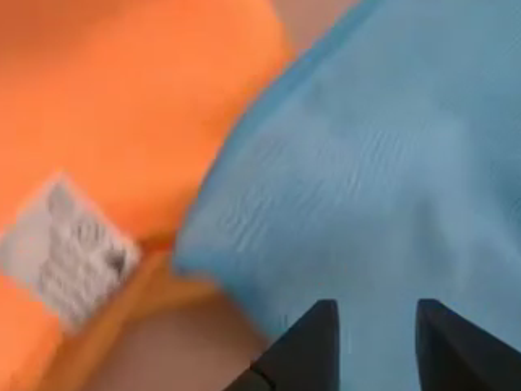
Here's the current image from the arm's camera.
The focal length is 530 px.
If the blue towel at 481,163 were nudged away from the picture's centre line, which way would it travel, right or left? Right
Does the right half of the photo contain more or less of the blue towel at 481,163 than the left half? More
